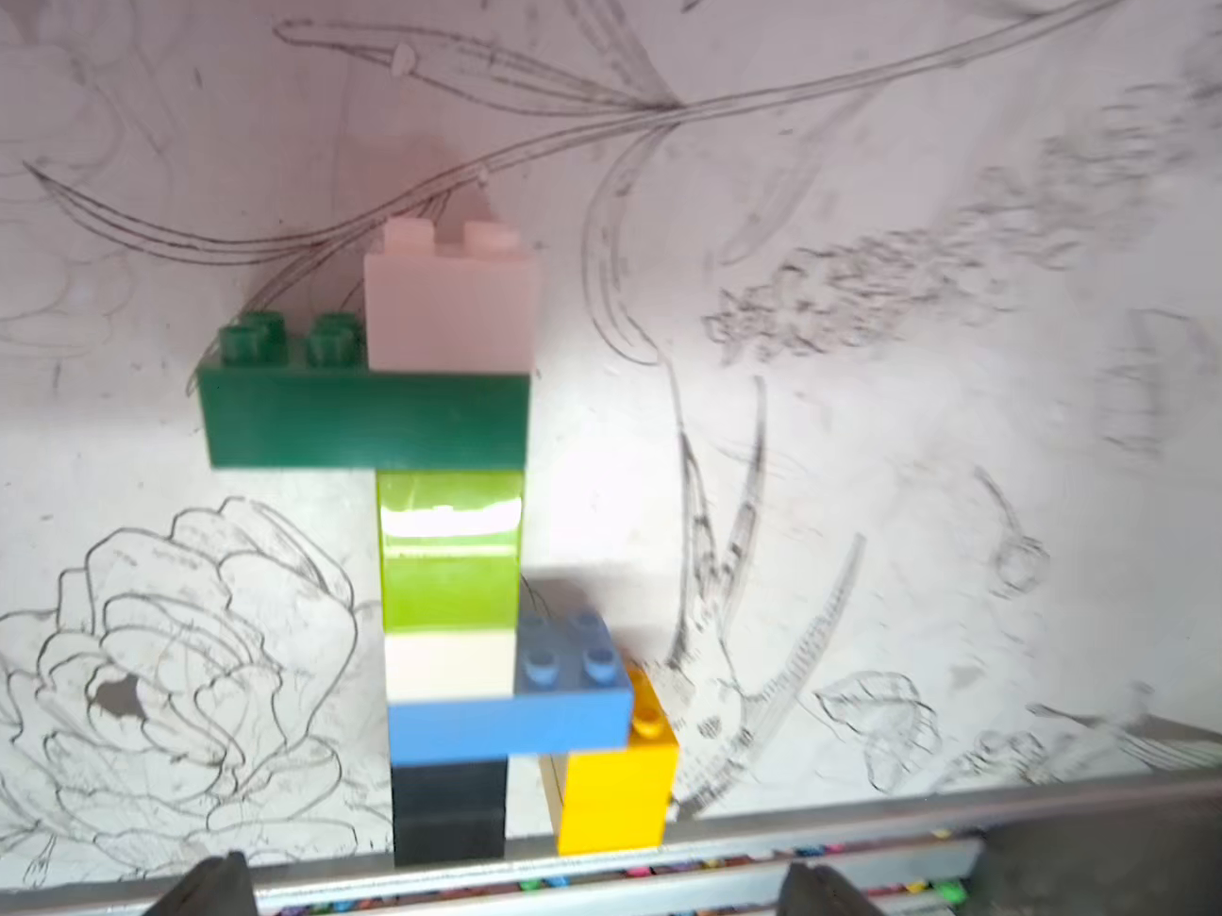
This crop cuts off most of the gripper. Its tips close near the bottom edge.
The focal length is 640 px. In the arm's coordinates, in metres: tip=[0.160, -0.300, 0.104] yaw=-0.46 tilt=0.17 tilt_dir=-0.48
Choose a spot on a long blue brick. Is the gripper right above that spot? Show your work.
Long blue brick: pixel (566, 708)
Spot straight below the gripper: (478, 636)
Error right in the picture ≈ 0.022 m
Error up in the picture ≈ -0.024 m
Picture right, in the arm's axes = (cos(yaw), sin(yaw)) = (cos(-0.46), sin(-0.46)) = (0.896, -0.444)
Picture up, in the arm's axes = (-sin(yaw), cos(yaw)) = (0.444, 0.896)
Move = error right × picture right + error up × picture up = 0.022 × (0.896, -0.444) + (-0.024) × (0.444, 0.896) = (0.009, -0.031) m
New position = tip + move = (0.160, -0.300) + (0.009, -0.031) = (0.169, -0.331) m
Distance to move = √(0.009² + (-0.031)²) = 0.032 m
Lined up (within 0.02 m)? 0.032 ≥ 0.02, so no
